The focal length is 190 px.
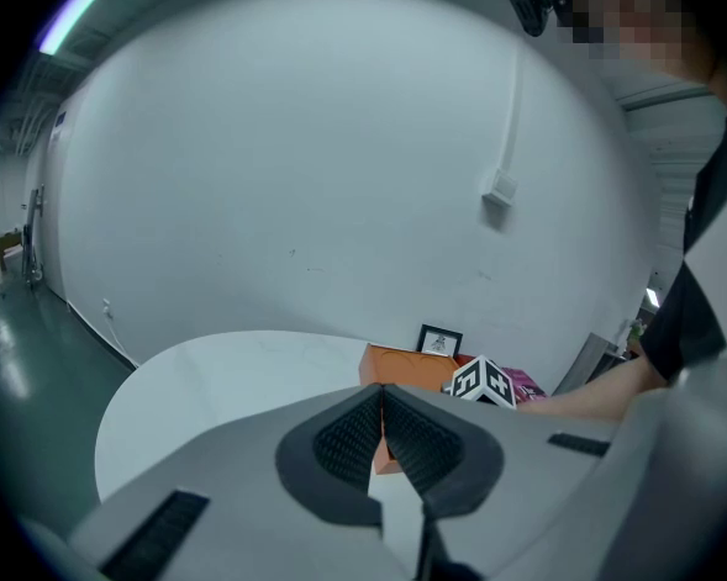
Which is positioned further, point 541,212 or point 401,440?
point 541,212

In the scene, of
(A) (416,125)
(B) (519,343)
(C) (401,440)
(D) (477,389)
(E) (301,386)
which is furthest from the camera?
(B) (519,343)

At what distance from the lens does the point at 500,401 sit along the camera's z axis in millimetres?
162

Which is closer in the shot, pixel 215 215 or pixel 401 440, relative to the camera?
pixel 401 440

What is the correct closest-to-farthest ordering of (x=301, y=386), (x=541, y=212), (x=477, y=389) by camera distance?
1. (x=477, y=389)
2. (x=301, y=386)
3. (x=541, y=212)

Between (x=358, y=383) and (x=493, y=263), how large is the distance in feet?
1.771

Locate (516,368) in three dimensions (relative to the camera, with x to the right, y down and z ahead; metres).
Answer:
(0.682, 0.348, 0.645)

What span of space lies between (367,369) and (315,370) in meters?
0.126

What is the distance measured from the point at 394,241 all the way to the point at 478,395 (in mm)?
426

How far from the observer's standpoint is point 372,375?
1.127 ft

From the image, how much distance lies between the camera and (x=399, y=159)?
0.442 metres

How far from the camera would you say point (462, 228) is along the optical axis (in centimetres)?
49.3

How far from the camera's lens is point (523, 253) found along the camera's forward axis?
1.665 ft

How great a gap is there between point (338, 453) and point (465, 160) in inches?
25.79

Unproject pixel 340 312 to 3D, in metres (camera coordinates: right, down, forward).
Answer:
(-0.072, 0.068, 0.565)

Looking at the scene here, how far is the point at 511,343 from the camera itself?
60.6 centimetres

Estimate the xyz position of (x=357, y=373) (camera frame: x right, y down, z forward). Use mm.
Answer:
(-17, 207, 442)

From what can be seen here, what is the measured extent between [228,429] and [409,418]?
0.075 metres

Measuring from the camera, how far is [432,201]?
474mm

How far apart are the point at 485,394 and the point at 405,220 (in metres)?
0.449

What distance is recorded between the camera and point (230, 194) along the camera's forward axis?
0.461 metres

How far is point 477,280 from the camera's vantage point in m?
0.537
